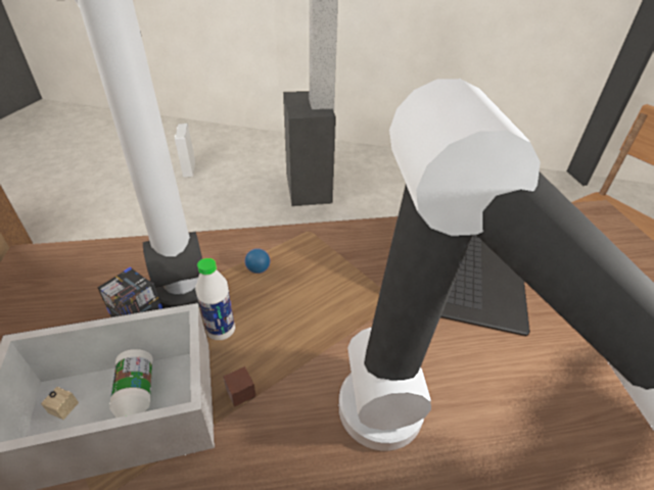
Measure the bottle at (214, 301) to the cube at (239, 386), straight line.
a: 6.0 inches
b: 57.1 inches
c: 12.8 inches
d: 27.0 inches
a: 6.0 inches
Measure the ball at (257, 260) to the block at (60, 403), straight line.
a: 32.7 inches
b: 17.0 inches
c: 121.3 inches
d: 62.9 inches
b: 17.0 inches
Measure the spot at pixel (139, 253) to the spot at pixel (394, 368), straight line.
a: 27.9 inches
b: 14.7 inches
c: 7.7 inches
a: 27.9 inches
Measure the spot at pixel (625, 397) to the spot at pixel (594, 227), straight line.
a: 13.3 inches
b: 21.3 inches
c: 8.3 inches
b: 21.3 inches
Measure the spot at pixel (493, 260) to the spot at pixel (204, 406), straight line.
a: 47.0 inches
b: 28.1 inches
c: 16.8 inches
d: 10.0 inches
b: 28.1 inches
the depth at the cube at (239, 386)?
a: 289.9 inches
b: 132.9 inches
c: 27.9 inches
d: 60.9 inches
c: 27.9 inches
